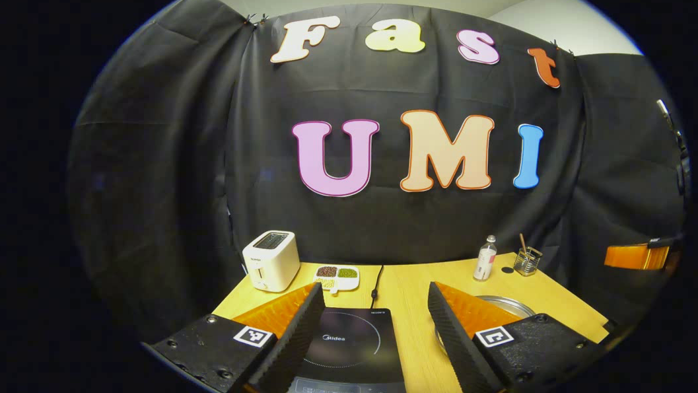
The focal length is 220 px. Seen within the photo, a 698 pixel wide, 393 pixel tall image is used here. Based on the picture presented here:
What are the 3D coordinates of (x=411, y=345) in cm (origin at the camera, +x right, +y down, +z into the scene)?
(12.7, 39.4, 35.5)

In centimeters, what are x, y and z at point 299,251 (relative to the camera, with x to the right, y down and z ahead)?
(-20.2, 25.0, 80.3)

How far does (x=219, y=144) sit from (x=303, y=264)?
26.13 inches

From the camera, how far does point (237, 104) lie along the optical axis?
73.5 cm

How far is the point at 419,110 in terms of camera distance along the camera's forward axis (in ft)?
2.07

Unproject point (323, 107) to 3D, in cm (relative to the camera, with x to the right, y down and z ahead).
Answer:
(-9.8, -35.5, 68.9)

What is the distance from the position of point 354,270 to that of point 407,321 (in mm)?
309

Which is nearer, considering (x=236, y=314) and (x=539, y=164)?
(x=236, y=314)

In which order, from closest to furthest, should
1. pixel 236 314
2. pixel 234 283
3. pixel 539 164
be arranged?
pixel 236 314 → pixel 539 164 → pixel 234 283

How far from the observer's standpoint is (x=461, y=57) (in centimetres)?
56.9

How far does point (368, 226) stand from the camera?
2.429 ft

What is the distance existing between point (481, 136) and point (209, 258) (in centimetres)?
122.7

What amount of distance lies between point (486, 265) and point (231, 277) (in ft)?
3.54

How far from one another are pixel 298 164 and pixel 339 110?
0.26 metres

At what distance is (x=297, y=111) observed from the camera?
70.8 cm

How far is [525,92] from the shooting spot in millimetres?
532

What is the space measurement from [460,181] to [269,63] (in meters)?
0.95

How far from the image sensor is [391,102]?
2.117 feet

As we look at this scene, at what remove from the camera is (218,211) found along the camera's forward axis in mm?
793

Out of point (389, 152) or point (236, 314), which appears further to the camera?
point (389, 152)

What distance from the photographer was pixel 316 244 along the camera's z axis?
785 mm

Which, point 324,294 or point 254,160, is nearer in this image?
point 324,294

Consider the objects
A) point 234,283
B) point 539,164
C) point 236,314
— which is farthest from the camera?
point 234,283
